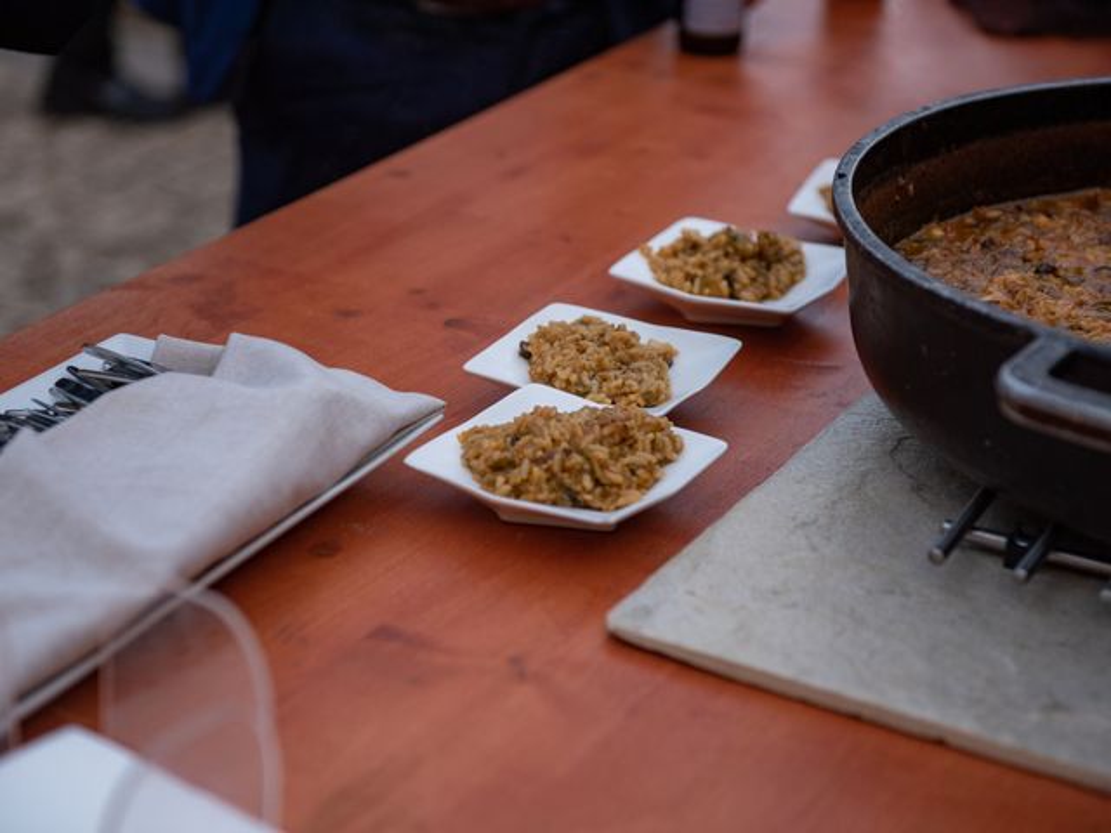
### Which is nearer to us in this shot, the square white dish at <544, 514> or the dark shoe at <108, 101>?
The square white dish

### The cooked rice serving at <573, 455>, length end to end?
4 in

